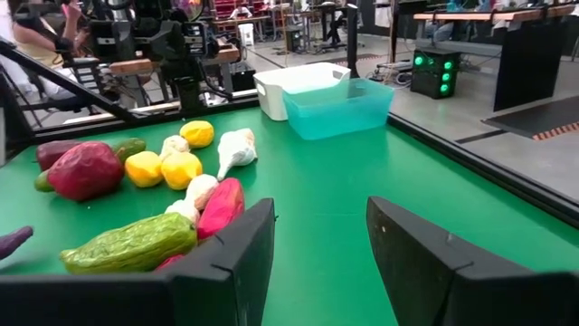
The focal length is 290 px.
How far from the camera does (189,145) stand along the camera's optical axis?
21.20 inches

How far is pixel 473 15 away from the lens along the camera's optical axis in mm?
2953

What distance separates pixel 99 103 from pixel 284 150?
46.4cm

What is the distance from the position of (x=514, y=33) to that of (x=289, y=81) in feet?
9.44

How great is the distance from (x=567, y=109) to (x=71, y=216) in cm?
364.6

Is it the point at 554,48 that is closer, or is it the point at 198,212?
the point at 198,212

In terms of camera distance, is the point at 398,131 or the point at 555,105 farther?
the point at 555,105

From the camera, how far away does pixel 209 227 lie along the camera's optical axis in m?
0.29

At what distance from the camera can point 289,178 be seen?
0.42 m

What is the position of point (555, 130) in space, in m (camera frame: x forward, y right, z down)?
(2.282, 2.123, -0.243)

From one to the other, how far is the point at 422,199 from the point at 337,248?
134 millimetres

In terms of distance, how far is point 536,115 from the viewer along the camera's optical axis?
256.3cm

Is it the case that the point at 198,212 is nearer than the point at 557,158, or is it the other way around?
the point at 198,212

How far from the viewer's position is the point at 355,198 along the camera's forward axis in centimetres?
36.3

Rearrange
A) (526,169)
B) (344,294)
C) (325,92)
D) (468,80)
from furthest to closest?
1. (468,80)
2. (526,169)
3. (325,92)
4. (344,294)

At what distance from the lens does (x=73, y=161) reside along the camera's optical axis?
1.256ft

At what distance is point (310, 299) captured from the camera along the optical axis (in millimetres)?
242

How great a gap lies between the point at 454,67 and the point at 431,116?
35.42 inches

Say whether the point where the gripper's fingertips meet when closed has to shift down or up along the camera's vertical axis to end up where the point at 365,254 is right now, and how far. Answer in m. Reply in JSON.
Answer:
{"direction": "down", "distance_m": 0.071}

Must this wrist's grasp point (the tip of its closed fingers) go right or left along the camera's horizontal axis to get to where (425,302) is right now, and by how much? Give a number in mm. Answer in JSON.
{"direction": "right", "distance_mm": 22}

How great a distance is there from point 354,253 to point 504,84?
3270 millimetres

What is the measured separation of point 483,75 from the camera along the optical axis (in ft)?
12.01

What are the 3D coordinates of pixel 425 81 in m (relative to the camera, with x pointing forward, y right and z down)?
(3.430, 1.637, -0.951)

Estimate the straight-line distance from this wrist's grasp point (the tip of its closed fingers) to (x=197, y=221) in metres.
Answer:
0.24

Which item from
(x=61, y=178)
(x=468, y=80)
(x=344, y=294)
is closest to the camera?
(x=344, y=294)

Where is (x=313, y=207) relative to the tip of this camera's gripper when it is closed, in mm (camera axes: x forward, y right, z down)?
(243, 21, 37)

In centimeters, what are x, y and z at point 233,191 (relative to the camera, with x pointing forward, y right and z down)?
(34.3, -6.2, 3.5)
